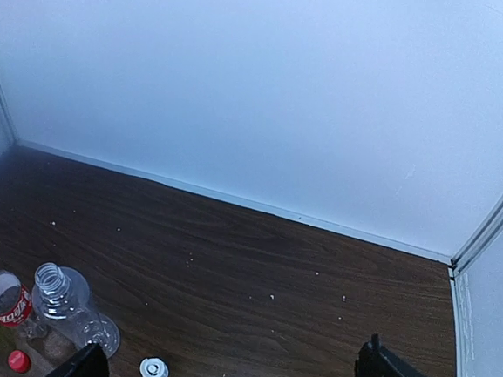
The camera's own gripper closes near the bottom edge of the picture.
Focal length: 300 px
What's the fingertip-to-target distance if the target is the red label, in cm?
33.0 centimetres
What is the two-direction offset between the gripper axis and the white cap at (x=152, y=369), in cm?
left 9.2 centimetres and down 21.5 centimetres
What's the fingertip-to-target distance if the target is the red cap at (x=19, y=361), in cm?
38.5 centimetres
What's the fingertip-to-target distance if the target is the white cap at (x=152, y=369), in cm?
27.4 centimetres
